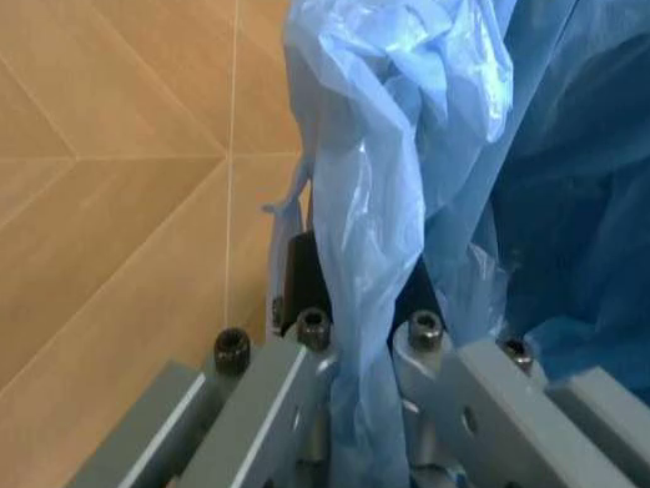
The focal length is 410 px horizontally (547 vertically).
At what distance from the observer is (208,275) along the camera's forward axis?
492mm

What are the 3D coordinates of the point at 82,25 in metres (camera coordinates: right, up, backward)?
(-0.383, 0.259, -0.617)

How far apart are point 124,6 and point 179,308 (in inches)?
16.36

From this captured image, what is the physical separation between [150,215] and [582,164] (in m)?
0.47

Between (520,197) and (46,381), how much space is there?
478 mm

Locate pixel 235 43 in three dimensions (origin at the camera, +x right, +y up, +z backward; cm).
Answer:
(-14.2, 23.9, -62.9)

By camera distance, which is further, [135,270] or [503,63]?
[135,270]

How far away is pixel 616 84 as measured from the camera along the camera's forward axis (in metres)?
0.16

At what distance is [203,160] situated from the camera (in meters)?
0.55

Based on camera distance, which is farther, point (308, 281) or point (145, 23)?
point (145, 23)

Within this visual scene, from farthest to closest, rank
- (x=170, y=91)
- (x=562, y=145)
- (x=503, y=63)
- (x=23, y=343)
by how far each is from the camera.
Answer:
1. (x=170, y=91)
2. (x=23, y=343)
3. (x=562, y=145)
4. (x=503, y=63)

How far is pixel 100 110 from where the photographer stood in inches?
22.20

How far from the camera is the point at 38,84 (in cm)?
57.1

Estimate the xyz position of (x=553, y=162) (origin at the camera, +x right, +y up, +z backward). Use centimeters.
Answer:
(11.5, 3.1, -20.5)

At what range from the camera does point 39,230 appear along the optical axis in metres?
0.49

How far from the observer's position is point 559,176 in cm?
20.7

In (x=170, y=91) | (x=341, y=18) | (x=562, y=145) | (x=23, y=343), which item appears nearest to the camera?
(x=341, y=18)

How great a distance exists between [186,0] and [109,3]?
0.409 feet

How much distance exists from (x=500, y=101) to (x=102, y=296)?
48.5 centimetres

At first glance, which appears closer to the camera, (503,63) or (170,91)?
(503,63)

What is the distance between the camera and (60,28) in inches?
24.08

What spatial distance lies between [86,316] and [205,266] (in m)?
0.14

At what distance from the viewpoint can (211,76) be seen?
602 mm
